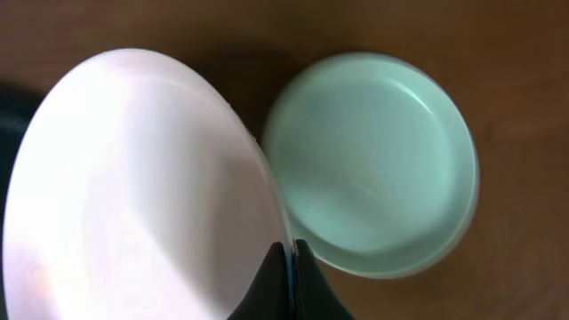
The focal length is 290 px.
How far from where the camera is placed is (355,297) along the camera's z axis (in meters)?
0.243

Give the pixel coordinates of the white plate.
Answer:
(134, 196)

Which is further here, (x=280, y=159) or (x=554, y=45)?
(x=554, y=45)

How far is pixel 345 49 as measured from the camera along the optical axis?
28.1cm

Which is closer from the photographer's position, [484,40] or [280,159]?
[280,159]

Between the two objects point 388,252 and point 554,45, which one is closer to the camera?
point 388,252

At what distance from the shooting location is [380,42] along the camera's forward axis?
28.7 centimetres

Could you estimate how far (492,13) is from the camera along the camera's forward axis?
0.306 meters

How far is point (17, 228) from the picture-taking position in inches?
5.86

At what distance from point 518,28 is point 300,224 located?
1.031 ft

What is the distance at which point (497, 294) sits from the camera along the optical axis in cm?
25.6

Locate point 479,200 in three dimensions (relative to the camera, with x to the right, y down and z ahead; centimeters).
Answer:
(18.6, 3.9, 26.9)

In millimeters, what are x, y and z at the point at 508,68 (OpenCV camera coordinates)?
(236, -94, 297)

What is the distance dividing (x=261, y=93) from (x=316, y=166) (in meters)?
0.083

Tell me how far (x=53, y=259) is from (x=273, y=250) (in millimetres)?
133

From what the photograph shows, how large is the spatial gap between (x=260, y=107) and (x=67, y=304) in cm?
19.1

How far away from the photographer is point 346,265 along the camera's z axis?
23.5 cm

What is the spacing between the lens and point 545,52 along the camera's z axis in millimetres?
304

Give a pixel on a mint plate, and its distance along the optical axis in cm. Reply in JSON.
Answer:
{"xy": [373, 160], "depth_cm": 26.0}
